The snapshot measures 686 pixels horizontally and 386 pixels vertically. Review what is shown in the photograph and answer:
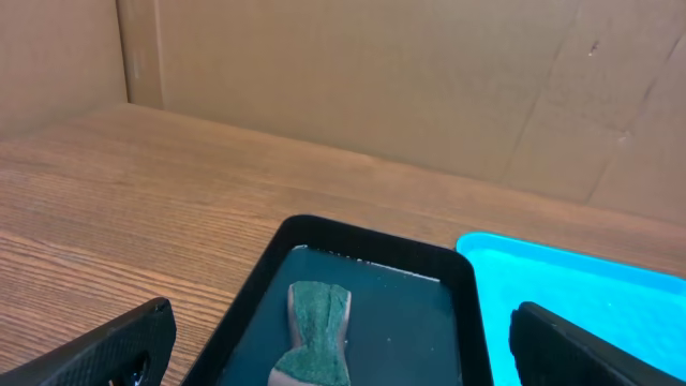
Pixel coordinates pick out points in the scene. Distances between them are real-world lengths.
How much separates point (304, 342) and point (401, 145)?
0.433 m

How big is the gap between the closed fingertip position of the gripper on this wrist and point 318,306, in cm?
18.6

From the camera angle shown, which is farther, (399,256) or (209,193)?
(209,193)

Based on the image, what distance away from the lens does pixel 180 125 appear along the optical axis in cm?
60.9

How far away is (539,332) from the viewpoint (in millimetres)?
84

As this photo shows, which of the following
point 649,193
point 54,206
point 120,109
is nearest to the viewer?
point 54,206

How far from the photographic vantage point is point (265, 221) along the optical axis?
40.7 centimetres

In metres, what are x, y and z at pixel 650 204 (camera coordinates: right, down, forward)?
(0.511, 0.017, 0.575)

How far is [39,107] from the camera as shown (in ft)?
1.783

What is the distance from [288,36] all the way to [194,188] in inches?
11.73

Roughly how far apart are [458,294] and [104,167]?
0.463 metres

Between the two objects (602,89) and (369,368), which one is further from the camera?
(602,89)

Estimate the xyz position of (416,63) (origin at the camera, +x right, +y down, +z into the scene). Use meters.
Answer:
(0.114, -0.206, 0.549)

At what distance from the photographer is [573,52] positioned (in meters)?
0.497

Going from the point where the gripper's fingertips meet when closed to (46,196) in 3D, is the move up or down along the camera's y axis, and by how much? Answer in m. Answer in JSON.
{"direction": "up", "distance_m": 0.030}

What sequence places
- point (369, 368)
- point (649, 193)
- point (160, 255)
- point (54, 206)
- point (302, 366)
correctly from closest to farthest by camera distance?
point (302, 366) → point (369, 368) → point (160, 255) → point (54, 206) → point (649, 193)

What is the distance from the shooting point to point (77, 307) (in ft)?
0.892

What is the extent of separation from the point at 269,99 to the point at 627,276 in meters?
0.585

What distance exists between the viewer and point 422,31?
1.723 feet

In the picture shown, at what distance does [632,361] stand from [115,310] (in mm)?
323

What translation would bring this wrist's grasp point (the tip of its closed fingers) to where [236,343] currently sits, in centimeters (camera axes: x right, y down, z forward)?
(-8.0, 7.9, 16.5)

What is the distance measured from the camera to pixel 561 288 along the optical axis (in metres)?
0.378

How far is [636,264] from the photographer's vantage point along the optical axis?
0.450m

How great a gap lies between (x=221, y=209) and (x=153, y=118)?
327mm

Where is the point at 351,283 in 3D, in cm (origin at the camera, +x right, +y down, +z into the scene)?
(0.6, 8.6, 33.3)

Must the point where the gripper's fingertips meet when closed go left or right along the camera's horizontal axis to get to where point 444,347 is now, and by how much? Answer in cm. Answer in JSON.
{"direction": "right", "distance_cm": 8.4}

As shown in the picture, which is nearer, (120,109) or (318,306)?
(318,306)
